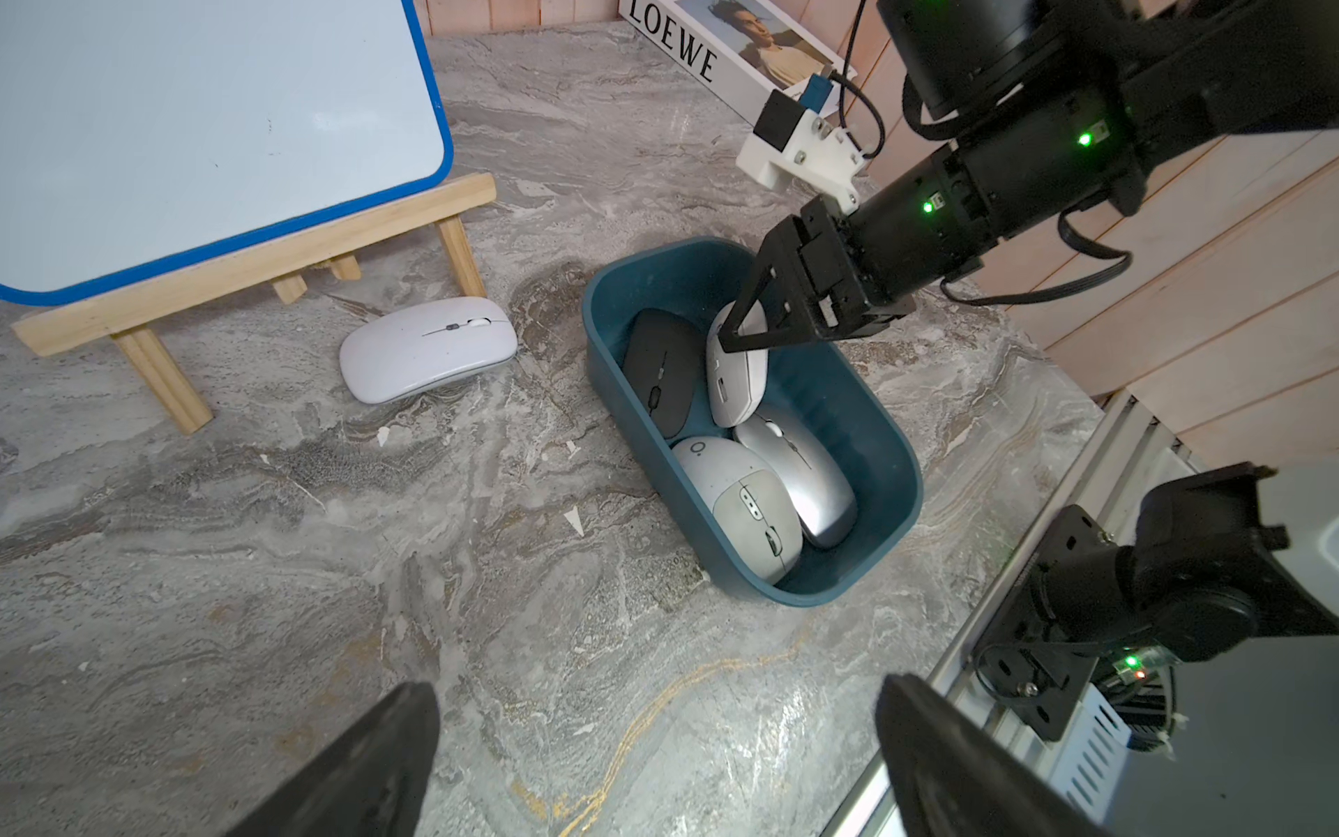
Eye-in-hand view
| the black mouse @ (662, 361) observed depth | 13.6 in |
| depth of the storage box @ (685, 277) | 14.6 in |
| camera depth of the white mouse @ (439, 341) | 12.0 in |
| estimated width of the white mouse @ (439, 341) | 2.2 in |
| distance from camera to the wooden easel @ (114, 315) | 8.1 in |
